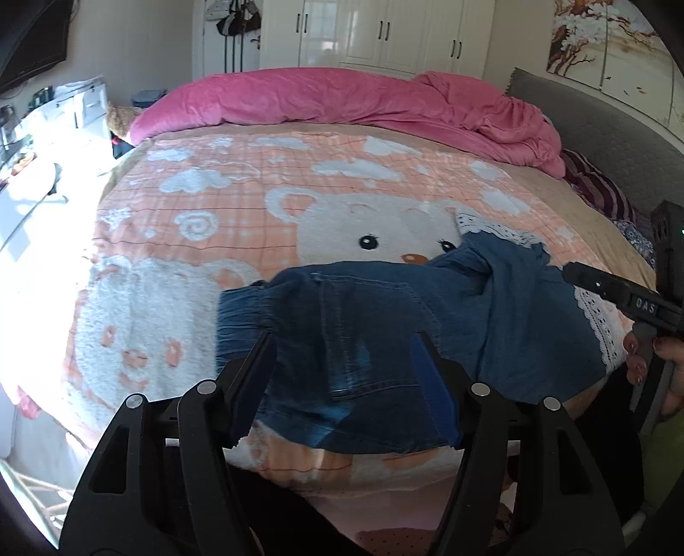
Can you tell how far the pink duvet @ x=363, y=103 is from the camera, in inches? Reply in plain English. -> In this image, the depth of the pink duvet @ x=363, y=103 is roughly 29.4 in.
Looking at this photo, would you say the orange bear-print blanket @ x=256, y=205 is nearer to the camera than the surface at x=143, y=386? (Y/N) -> N
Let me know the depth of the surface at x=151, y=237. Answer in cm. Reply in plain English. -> In camera coordinates, the surface at x=151, y=237 has a depth of 29.6 cm.
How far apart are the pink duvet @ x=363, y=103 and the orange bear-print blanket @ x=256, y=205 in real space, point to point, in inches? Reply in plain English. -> A string stretched from the pink duvet @ x=363, y=103 to the orange bear-print blanket @ x=256, y=205 would measure 25.0 in.
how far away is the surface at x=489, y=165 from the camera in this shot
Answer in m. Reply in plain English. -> The depth of the surface at x=489, y=165 is 0.651 m.
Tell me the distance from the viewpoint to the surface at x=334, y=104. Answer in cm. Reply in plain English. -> The surface at x=334, y=104 has a depth from the camera of 74.1 cm.
